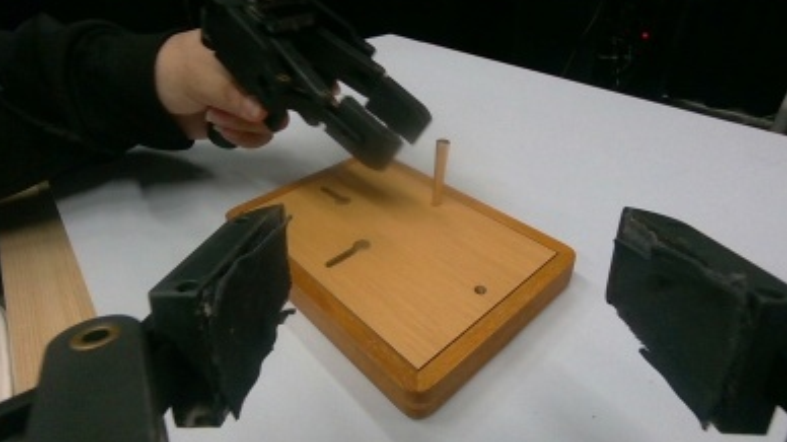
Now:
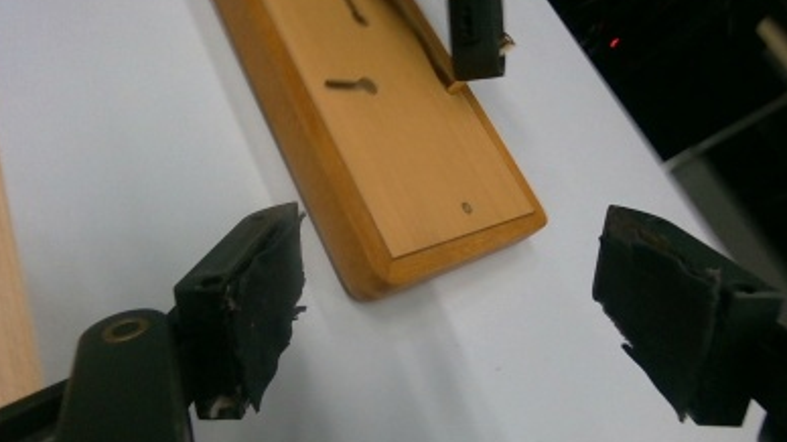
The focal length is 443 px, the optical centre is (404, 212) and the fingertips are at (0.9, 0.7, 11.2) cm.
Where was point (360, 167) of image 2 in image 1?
[370, 310]
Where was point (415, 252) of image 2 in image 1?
[438, 354]
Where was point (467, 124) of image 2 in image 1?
[461, 219]
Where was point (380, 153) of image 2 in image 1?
[385, 290]
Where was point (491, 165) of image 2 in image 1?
[495, 239]
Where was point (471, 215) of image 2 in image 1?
[487, 294]
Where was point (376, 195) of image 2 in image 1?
[389, 325]
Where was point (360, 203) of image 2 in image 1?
[377, 340]
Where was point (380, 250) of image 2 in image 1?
[404, 369]
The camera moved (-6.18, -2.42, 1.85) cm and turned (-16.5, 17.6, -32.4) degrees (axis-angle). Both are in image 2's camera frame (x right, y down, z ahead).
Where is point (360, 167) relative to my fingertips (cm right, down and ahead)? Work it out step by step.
Match in image 1: (370, 310)
Lens distortion: small
With the camera's turn undone = (370, 310) rotated by (16.5, -17.6, 32.4) degrees = (218, 114)
Shift in x = 218 − 360 = -142 px
Pixels from centre = 218 − 404 = -186 px
Depth = (focal length × move right − pixels from centre × move ahead) ÷ shift = (443 × (-6.18) − (-186) × 1.85) ÷ (-142) = (-2737.74 − (-344.1)) ÷ (-142) = -2393.64 ÷ (-142) = 16.9 cm
Right of the camera = (x − centre x) × depth ÷ focal length = (360 − 404) × 16.9 ÷ 443 = -1.7 cm
Down from the camera = (y − centre y) × depth ÷ focal length = (167 − 212) × 16.9 ÷ 443 = -1.7 cm
From the fingertips = (right, down, depth) − fingertips = (-1.7, -1.7, 16.9) − (0.9, 0.7, 11.2) = (-2.6, -2.4, 5.7) cm
Between the fingers? no
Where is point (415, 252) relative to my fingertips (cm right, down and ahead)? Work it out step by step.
Match in image 1: (438, 354)
Lens distortion: small
With the camera's turn undone = (438, 354) rotated by (16.5, -17.6, 32.4) degrees = (261, 189)
Shift in x = 261 − 415 = -154 px
Pixels from centre = 261 − 404 = -143 px
Depth = (focal length × move right − pixels from centre × move ahead) ÷ shift = (443 × (-6.18) − (-143) × 1.85) ÷ (-154) = (-2737.74 − (-264.55)) ÷ (-154) = -2473.19 ÷ (-154) = 16.1 cm
Right of the camera = (x − centre x) × depth ÷ focal length = (415 − 404) × 16.1 ÷ 443 = 0.4 cm
Down from the camera = (y − centre y) × depth ÷ focal length = (252 − 212) × 16.1 ÷ 443 = 1.5 cm
From the fingertips = (right, down, depth) − fingertips = (0.4, 1.5, 16.1) − (0.9, 0.7, 11.2) = (-0.5, 0.8, 4.9) cm
Between the fingers? no
